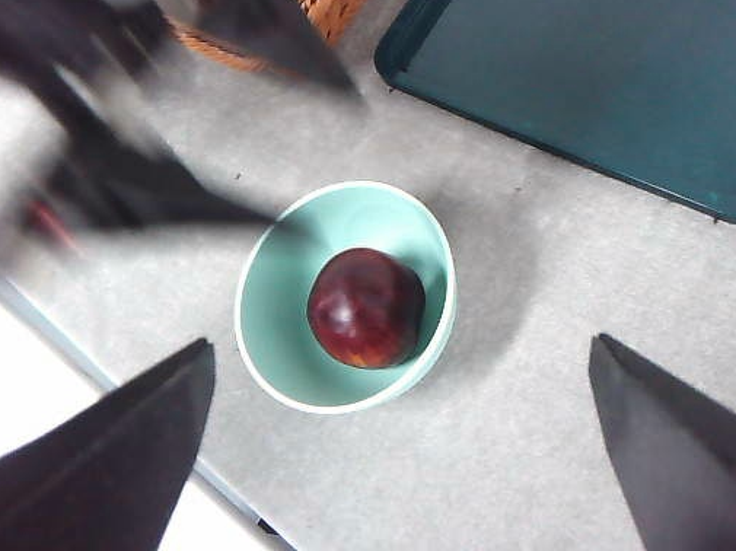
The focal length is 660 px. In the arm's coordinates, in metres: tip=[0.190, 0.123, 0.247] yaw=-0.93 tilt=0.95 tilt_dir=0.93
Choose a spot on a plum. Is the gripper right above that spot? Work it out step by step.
Plum: at (366, 308)
Spot straight below the gripper: (580, 490)
Gap right in the picture ≈ -0.085 m
Gap up in the picture ≈ 0.078 m
Picture right, in the arm's axes = (cos(yaw), sin(yaw)) = (cos(-0.93), sin(-0.93)) = (0.598, -0.802)
Picture up, in the arm's axes = (-sin(yaw), cos(yaw)) = (0.802, 0.598)
Move = gap right × picture right + gap up × picture up = -0.085 × (0.598, -0.802) + 0.078 × (0.802, 0.598) = (0.012, 0.115) m
Goal = tip + move = (0.190, 0.123) + (0.012, 0.115) = (0.202, 0.238) m
Distance to move = √(0.012² + 0.115²) = 0.116 m
Lined up (within 0.02 m)? 0.116 ≥ 0.02, so no
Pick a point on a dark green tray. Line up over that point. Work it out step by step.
Dark green tray: at (624, 56)
Spot straight below the gripper: (580, 490)
Gap right in the picture ≈ 0.057 m
Gap up in the picture ≈ 0.231 m
Picture right, in the arm's axes = (cos(yaw), sin(yaw)) = (cos(-0.93), sin(-0.93)) = (0.598, -0.802)
Picture up, in the arm's axes = (-sin(yaw), cos(yaw)) = (0.802, 0.598)
Move = gap right × picture right + gap up × picture up = 0.057 × (0.598, -0.802) + 0.231 × (0.802, 0.598) = (0.219, 0.092) m
Goal = tip + move = (0.190, 0.123) + (0.219, 0.092) = (0.409, 0.215) m
Distance to move = √(0.219² + 0.092²) = 0.238 m
Already lined up (within 0.02 m)? 0.238 ≥ 0.02, so no
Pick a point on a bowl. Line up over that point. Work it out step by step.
Bowl: at (274, 318)
Spot straight below the gripper: (580, 490)
Gap right in the picture ≈ -0.159 m
Gap up in the picture ≈ 0.093 m
Picture right, in the arm's axes = (cos(yaw), sin(yaw)) = (cos(-0.93), sin(-0.93)) = (0.598, -0.802)
Picture up, in the arm's axes = (-sin(yaw), cos(yaw)) = (0.802, 0.598)
Move = gap right × picture right + gap up × picture up = -0.159 × (0.598, -0.802) + 0.093 × (0.802, 0.598) = (-0.020, 0.183) m
Goal = tip + move = (0.190, 0.123) + (-0.020, 0.183) = (0.170, 0.306) m
Distance to move = √((-0.020)² + 0.183²) = 0.184 m
Already lined up (within 0.02 m)? 0.184 ≥ 0.02, so no
